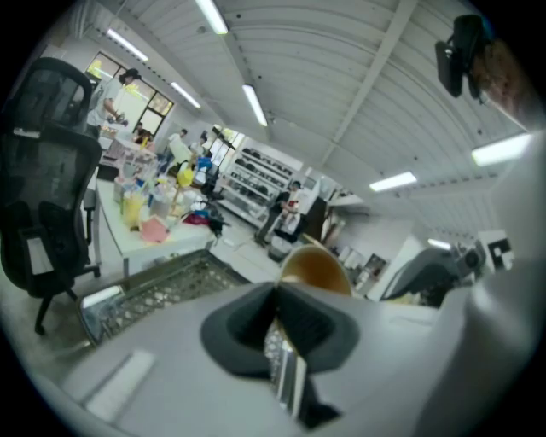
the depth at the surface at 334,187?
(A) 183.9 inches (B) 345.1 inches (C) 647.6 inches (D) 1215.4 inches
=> A
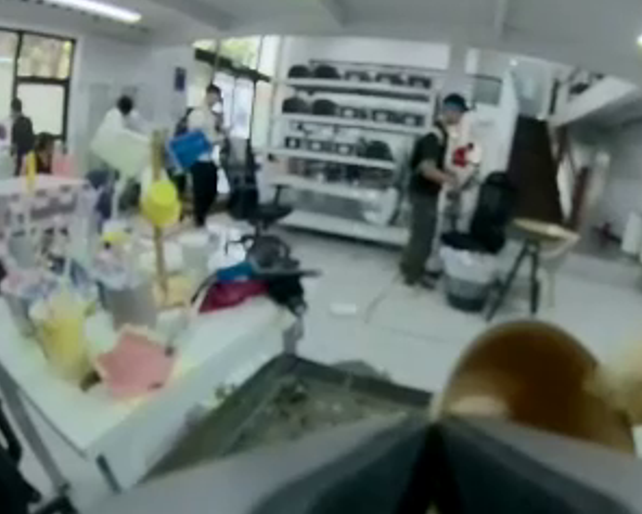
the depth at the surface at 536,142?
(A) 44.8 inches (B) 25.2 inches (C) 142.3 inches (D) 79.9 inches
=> C
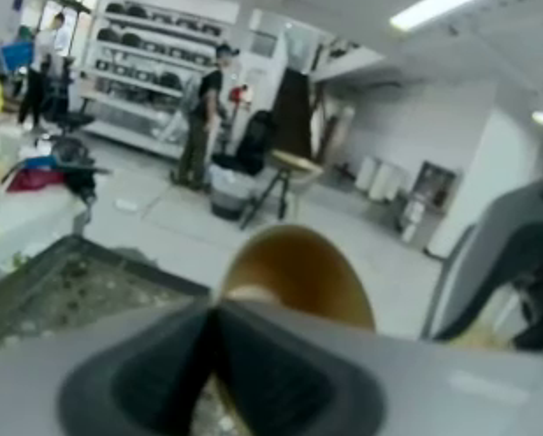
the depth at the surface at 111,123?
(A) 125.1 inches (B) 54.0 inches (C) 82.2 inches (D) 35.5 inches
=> A
